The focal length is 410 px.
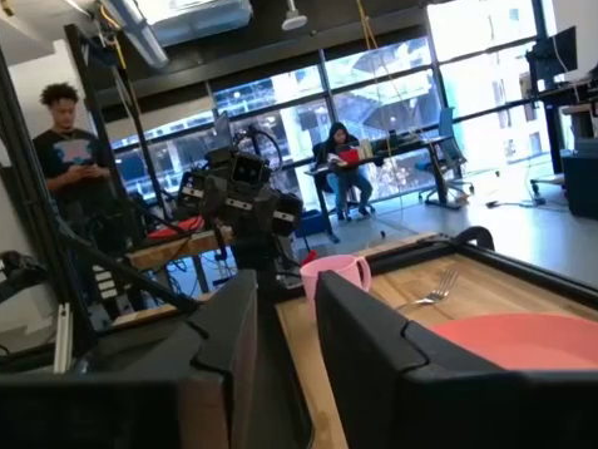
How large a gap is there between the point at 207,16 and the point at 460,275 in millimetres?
3812

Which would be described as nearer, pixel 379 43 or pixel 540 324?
pixel 540 324

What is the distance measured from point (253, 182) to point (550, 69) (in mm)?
4190

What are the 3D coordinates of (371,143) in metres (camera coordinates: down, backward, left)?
(-0.853, -4.401, -0.752)

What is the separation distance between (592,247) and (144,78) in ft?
13.203

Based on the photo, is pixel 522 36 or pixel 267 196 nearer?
pixel 267 196

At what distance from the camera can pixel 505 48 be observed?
4.359 meters

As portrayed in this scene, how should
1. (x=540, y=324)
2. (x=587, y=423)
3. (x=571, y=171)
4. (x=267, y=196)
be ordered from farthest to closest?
(x=571, y=171) > (x=267, y=196) > (x=540, y=324) > (x=587, y=423)

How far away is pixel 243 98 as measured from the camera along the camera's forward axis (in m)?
4.281

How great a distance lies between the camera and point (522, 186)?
4.272m

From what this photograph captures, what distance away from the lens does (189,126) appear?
4.212 metres

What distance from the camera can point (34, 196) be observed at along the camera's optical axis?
659mm

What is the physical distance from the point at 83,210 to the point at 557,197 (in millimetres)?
3890

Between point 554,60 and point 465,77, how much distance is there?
31.06 inches

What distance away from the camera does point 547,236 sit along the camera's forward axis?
3073 mm

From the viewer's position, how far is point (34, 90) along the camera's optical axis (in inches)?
125.35

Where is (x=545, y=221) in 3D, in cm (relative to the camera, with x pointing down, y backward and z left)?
(-2.5, -340.9, -193.1)

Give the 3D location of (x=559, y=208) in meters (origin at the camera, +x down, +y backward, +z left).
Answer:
(-0.132, -3.650, -2.177)

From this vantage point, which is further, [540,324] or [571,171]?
[571,171]

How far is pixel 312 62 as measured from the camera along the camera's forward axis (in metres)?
4.317

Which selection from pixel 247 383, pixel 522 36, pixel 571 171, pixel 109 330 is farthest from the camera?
pixel 522 36

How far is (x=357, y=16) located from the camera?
14.020 feet

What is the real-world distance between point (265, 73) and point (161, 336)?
3996 millimetres
